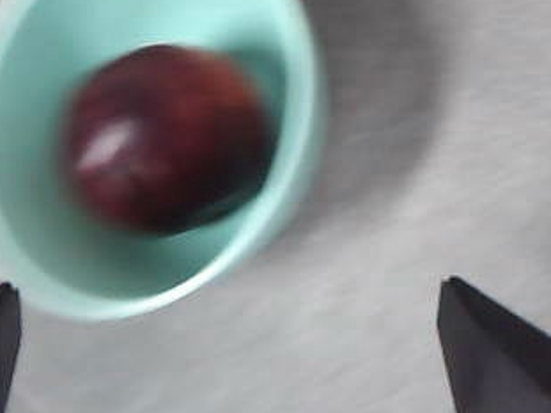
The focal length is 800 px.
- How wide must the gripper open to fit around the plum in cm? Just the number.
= 6.5
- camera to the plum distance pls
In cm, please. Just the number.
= 23.2
